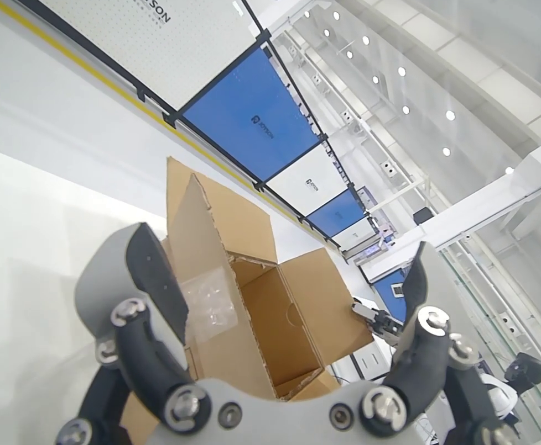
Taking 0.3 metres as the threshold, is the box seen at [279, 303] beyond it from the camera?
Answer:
yes
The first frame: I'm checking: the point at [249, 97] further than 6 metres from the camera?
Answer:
no
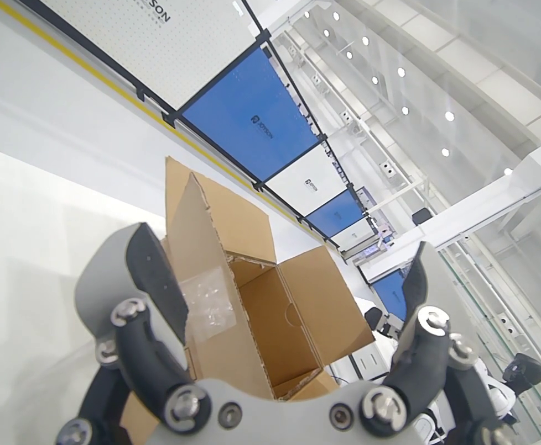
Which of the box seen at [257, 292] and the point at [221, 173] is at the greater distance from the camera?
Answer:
point at [221, 173]
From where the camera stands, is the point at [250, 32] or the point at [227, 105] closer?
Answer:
point at [250, 32]
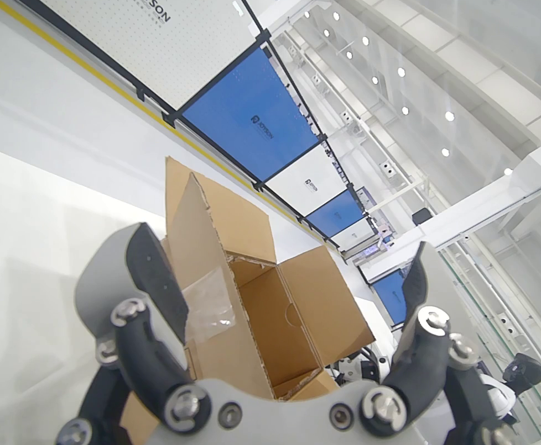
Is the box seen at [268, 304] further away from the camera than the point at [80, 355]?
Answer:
yes
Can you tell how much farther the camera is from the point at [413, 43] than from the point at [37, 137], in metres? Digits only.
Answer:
4.27
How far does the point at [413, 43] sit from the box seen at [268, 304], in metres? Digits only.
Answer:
7.13
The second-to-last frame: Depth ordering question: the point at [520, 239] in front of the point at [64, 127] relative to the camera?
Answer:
no
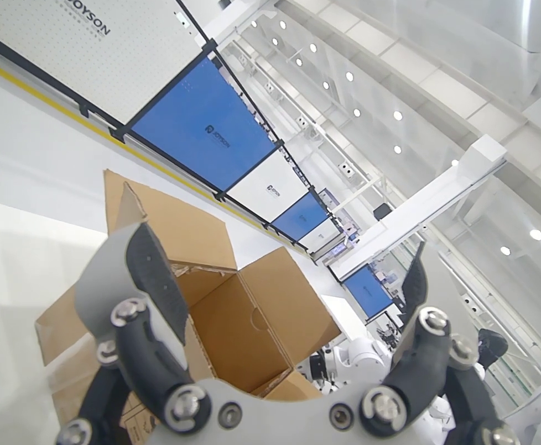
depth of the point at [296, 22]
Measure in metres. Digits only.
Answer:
7.01
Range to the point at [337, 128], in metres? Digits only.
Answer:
7.41
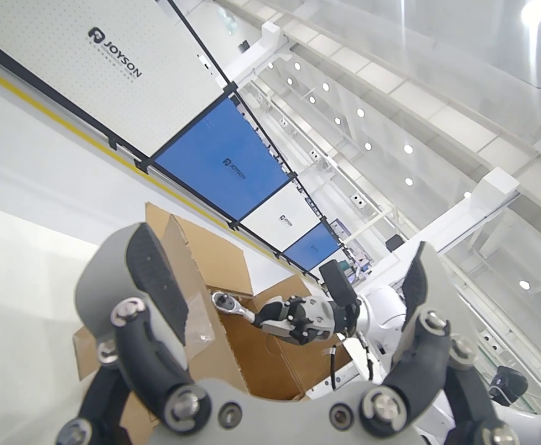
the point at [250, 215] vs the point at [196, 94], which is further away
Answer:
point at [250, 215]
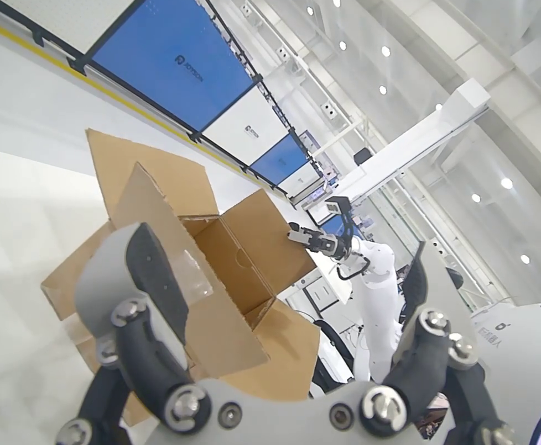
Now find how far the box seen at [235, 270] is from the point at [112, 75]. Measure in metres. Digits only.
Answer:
2.54
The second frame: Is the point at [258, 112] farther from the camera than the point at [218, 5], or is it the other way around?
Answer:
point at [258, 112]
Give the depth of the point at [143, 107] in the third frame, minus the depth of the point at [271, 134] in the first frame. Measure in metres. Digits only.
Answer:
-0.78
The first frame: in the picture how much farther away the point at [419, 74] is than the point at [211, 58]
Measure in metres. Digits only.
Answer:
3.54
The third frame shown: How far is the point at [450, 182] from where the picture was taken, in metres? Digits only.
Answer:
6.19
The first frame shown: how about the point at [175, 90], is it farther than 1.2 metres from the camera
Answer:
yes
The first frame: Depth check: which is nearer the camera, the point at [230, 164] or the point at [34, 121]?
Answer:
point at [34, 121]
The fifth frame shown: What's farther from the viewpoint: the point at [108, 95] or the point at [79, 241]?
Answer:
point at [108, 95]
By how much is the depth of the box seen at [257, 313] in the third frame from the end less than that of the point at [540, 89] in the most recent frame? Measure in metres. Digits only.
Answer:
3.06
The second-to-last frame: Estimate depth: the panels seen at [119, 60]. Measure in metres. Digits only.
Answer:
1.96
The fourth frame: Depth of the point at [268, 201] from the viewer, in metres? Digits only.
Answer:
4.21
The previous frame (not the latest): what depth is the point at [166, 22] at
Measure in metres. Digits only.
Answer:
1.93
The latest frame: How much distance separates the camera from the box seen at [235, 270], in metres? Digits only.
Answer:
0.61
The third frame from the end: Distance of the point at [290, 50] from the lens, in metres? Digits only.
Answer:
7.72
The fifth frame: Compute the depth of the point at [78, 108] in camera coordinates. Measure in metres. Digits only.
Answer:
2.04
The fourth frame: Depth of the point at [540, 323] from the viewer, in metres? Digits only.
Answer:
5.21
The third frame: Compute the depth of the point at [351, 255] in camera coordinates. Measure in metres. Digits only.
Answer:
6.25
